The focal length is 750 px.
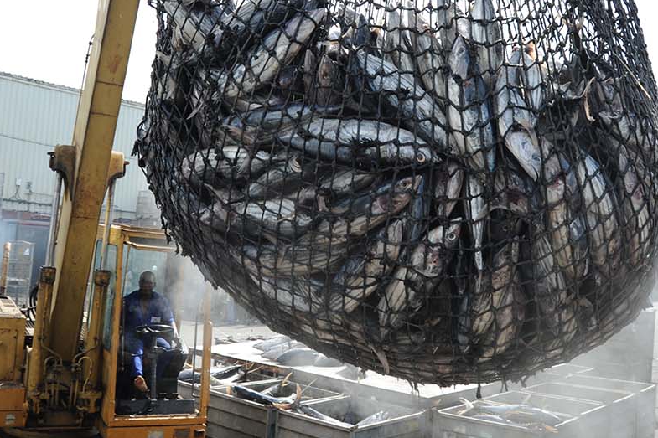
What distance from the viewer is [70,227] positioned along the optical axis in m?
4.99

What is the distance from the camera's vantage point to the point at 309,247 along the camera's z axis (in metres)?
2.13

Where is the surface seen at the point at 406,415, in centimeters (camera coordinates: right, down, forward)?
(83, 209, 819)

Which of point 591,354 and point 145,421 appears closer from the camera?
point 145,421

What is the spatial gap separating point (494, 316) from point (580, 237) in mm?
339

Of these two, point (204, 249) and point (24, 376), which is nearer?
point (204, 249)

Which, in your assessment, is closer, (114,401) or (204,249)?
(204,249)

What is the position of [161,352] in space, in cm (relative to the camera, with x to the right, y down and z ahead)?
(-134, 106, 612)

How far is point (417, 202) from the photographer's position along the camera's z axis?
2.11 m

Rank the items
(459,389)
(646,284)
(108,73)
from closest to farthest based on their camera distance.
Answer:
(646,284)
(108,73)
(459,389)

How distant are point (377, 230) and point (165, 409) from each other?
4521mm

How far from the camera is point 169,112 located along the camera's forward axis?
2465 mm

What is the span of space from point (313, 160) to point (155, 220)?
22.8 metres

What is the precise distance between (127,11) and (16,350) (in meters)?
3.73

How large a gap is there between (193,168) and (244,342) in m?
13.7

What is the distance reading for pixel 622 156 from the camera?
2.25 meters

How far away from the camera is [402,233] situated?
2087 mm

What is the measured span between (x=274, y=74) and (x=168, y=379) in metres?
4.55

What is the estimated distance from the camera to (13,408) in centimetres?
605

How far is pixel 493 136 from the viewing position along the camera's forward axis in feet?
6.84

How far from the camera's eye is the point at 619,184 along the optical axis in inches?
87.6

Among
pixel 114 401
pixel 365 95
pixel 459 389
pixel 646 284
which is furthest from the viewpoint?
pixel 459 389

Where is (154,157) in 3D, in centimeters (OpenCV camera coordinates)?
(-61, -22, 262)
